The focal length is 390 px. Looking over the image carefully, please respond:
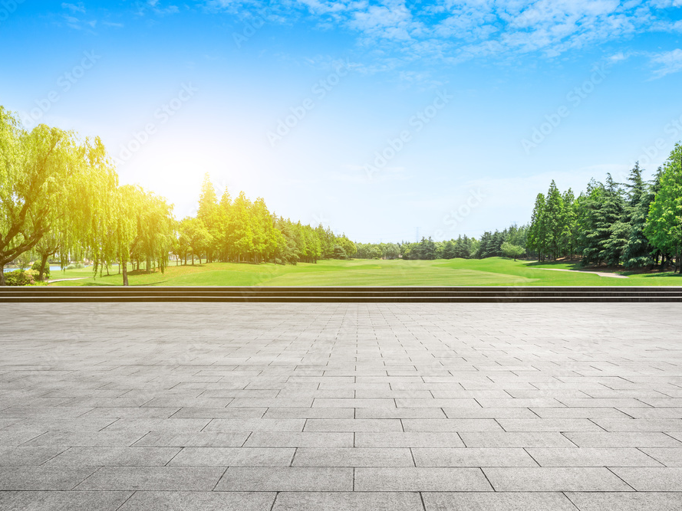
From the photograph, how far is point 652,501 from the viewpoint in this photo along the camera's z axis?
2.54 meters

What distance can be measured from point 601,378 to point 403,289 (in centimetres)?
1185

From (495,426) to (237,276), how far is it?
3537 centimetres

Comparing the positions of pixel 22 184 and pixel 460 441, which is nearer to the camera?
pixel 460 441

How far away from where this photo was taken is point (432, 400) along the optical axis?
4.62 m

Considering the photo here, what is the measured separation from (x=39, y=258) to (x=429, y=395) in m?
39.1

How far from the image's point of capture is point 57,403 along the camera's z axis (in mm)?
4671

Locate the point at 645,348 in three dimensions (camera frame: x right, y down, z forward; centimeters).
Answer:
(588, 180, 723)

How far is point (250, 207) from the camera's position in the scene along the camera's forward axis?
205 feet

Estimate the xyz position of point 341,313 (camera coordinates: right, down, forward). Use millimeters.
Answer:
(40, 1951, 12882)

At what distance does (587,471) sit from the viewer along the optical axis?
294 cm

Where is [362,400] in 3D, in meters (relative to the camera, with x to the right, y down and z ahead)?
(0.26, 1.75, 4.64)

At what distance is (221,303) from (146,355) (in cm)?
876

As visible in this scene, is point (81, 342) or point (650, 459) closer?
point (650, 459)

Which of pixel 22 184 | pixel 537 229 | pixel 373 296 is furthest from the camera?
pixel 537 229

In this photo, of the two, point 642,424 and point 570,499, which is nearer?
point 570,499

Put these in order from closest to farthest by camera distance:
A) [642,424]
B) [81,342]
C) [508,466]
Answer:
1. [508,466]
2. [642,424]
3. [81,342]

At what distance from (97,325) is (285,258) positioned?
58.9 metres

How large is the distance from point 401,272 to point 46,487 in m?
40.2

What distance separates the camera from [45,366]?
20.9 ft

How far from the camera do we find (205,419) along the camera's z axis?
4114 mm

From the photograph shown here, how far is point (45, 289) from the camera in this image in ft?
56.9

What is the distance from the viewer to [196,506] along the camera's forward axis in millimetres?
2601
